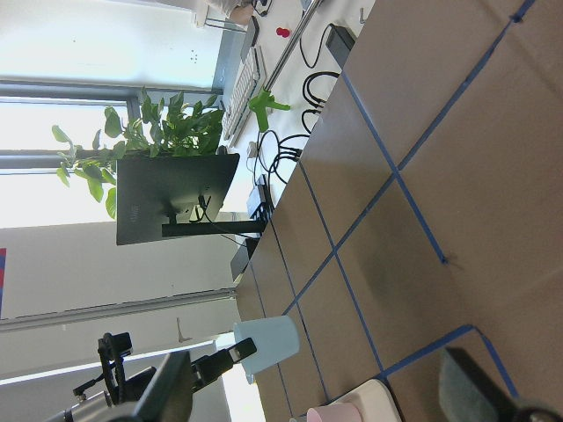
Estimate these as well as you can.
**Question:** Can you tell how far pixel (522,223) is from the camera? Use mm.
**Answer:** Approximately 442 millimeters.

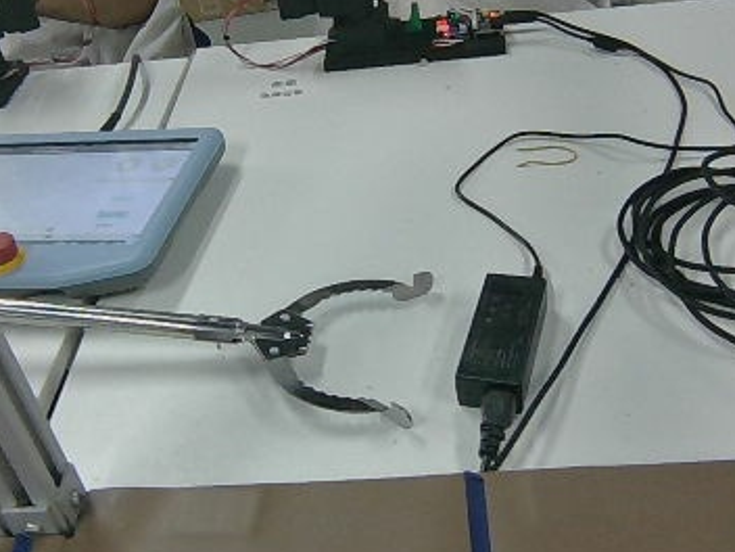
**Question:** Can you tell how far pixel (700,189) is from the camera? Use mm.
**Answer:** Approximately 785 millimeters.

